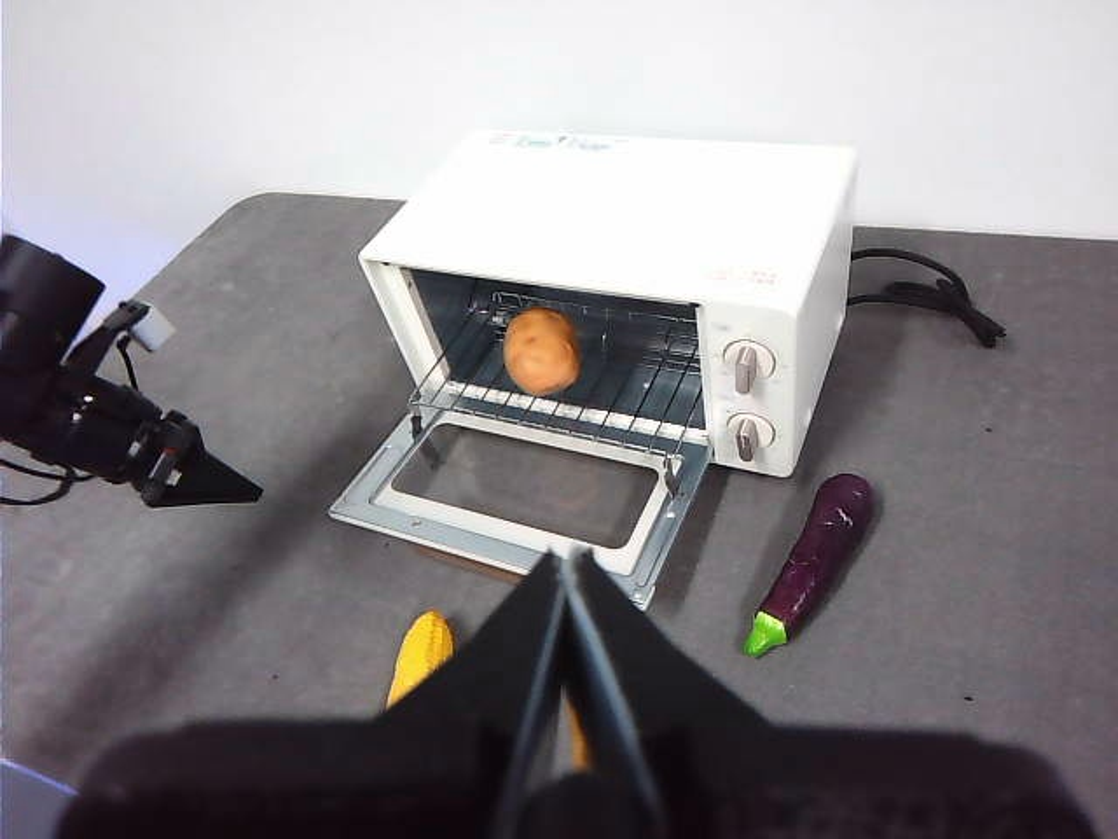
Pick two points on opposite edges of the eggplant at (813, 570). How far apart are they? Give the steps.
True size ≈ 3.6 cm
Opposite edges: (788, 557), (833, 580)
Apparent size = √((833 - 788)² + (580 - 557)²) = 51 px
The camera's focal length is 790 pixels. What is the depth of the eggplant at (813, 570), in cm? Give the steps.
Distance = focal length × true size / apparent size = 790 × 3.6 / 51 = 55.8 cm
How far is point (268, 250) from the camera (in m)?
1.056
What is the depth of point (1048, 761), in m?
0.493
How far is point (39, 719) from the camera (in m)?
0.626
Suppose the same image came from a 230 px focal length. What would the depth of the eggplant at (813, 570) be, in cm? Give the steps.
Distance = focal length × true size / apparent size = 230 × 3.6 / 51 = 16.2 cm
